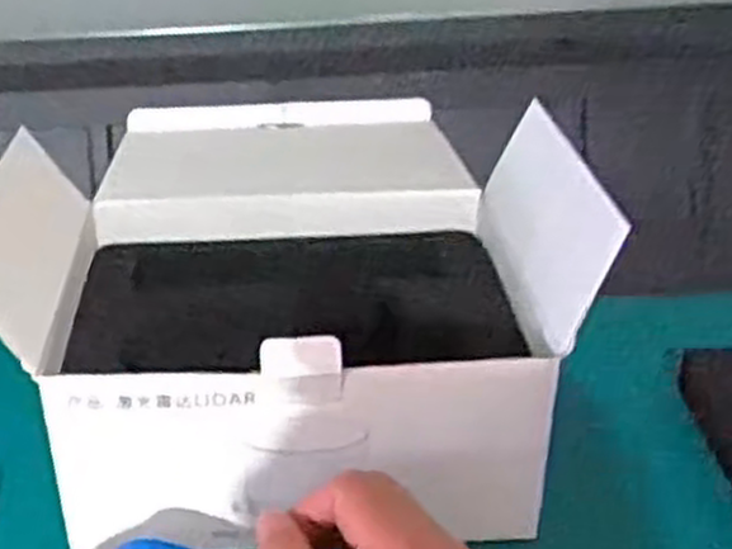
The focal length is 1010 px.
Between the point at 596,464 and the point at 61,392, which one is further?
the point at 596,464

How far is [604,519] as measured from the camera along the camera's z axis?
67.9 centimetres

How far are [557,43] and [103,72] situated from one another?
0.450 metres

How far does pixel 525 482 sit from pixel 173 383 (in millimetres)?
198

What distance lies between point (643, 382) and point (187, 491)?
0.340 meters

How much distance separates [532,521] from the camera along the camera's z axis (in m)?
0.564

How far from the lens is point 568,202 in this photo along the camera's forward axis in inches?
22.37

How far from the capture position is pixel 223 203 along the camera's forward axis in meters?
0.685

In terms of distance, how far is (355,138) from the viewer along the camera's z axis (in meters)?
0.820

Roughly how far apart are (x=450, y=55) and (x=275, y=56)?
0.183 meters

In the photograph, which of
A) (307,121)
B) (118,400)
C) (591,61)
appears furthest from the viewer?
(591,61)

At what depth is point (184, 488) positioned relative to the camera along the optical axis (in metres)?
0.536

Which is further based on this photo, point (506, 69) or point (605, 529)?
point (506, 69)

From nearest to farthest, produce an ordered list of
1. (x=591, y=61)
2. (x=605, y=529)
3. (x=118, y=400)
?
(x=118, y=400) → (x=605, y=529) → (x=591, y=61)

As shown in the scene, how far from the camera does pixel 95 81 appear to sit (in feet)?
3.303

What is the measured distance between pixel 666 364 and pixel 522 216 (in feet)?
0.583

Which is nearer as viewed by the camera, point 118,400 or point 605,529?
point 118,400

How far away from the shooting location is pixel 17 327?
1.622 feet

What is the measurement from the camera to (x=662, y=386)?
698 millimetres

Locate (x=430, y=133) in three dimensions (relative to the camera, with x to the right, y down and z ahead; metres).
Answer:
(0.051, -0.113, 0.820)

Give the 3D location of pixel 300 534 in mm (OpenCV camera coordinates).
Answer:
(-27, 106, 408)

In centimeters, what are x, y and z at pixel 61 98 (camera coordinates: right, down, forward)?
(-30.4, -17.7, 99.7)

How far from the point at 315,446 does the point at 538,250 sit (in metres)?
0.172
